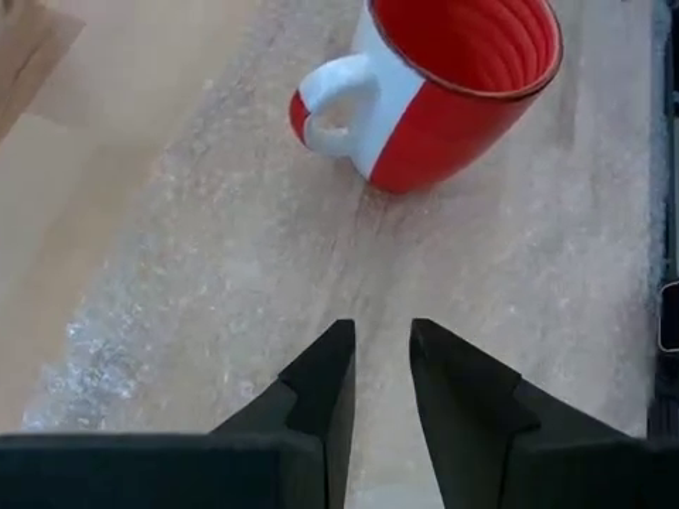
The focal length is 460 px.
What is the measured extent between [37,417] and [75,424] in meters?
0.017

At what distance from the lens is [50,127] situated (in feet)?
0.829

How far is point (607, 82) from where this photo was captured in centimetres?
36.2

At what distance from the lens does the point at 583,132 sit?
1.107 ft

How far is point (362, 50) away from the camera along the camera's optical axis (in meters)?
0.202

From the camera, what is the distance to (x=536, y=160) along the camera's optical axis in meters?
0.319

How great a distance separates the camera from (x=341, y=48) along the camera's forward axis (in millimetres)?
315

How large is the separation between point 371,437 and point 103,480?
21.5cm

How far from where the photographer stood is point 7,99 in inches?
9.97

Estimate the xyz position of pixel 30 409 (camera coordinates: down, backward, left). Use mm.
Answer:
(70, -206, 140)

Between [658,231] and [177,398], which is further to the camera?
[658,231]

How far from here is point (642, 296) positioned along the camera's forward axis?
0.297 meters

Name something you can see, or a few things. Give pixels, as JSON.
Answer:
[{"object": "white handle", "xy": [327, 115]}]

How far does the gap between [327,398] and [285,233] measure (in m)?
0.199

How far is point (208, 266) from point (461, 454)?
0.196 meters

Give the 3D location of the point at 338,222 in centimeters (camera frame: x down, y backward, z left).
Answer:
(-1.9, -27.1, 0.0)
